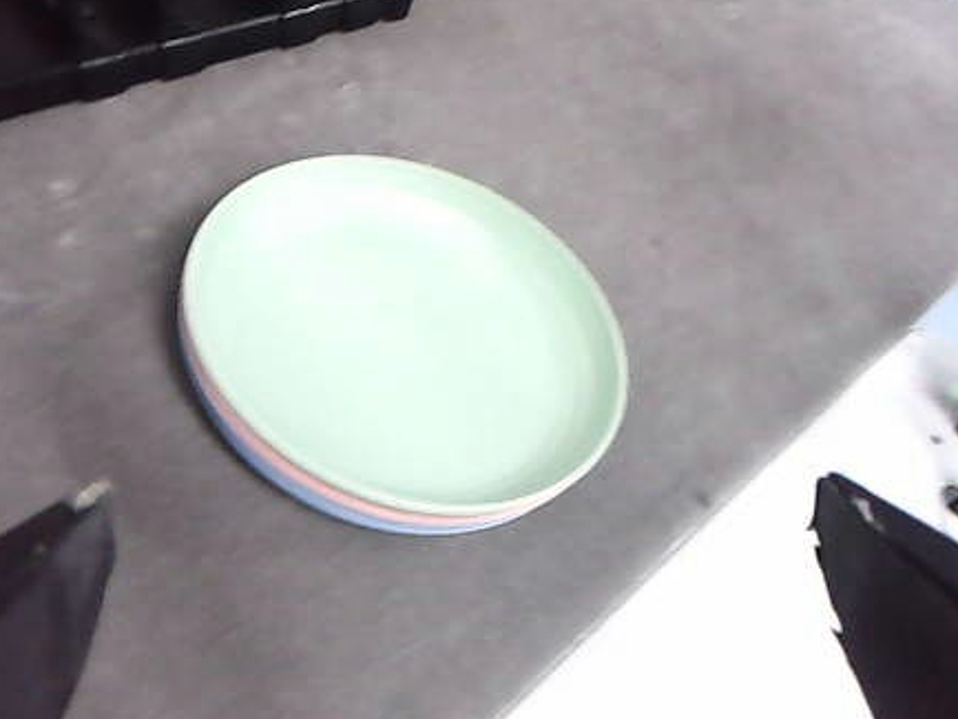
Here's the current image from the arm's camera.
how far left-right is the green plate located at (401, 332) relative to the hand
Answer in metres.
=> left by 0.032 metres
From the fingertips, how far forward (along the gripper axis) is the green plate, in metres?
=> 0.334 metres
